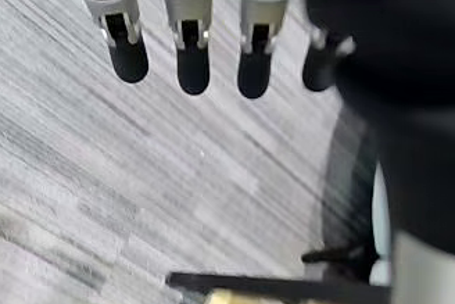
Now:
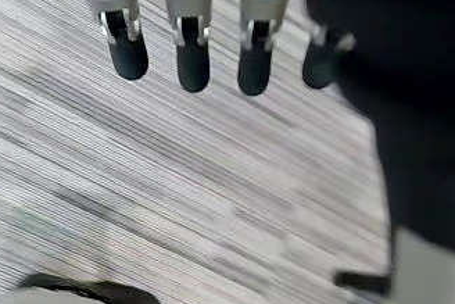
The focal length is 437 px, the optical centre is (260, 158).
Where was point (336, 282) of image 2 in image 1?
[168, 282]
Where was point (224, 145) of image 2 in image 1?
[79, 140]
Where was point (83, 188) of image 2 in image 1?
out of view
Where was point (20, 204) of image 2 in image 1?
out of view
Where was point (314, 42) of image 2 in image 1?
on the gripper
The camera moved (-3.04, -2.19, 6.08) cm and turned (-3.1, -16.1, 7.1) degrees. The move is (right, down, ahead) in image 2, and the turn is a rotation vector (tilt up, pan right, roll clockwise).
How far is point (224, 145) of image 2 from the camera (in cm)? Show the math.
In image 1: (79, 140)
Lens distortion: small
With the camera's turn undone = (79, 140) rotated by (3.1, 16.1, -7.1) degrees = (208, 132)
Parallax in x = 208 - 224 = -16 px
Pixels from centre = 208 - 260 = -52 px
Depth = (focal length × move right - pixels from centre × move ahead) / parallax = (437 × (-3.04) - (-52) × 6.08) / (-16) = (-1328.48 - (-316.16)) / (-16) = -1012.32 / (-16) = 63.3 cm
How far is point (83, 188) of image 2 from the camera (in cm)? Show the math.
In image 1: out of view, so can't triangulate
Estimated depth ≈ 56.2 cm
